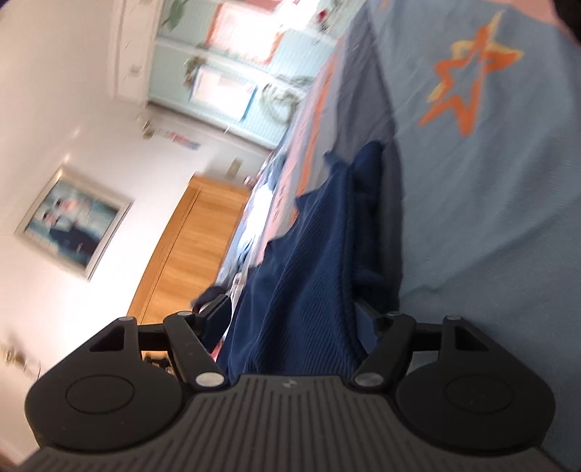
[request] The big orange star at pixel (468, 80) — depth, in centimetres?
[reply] 13.7 cm
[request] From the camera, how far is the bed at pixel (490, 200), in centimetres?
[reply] 10.4 cm
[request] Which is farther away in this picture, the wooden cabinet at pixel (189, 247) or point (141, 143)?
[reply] Point (141, 143)
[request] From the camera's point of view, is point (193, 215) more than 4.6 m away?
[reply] Nope
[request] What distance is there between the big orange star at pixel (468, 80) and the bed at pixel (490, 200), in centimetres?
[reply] 10.3 cm
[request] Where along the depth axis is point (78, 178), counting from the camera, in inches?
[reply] 70.7 in
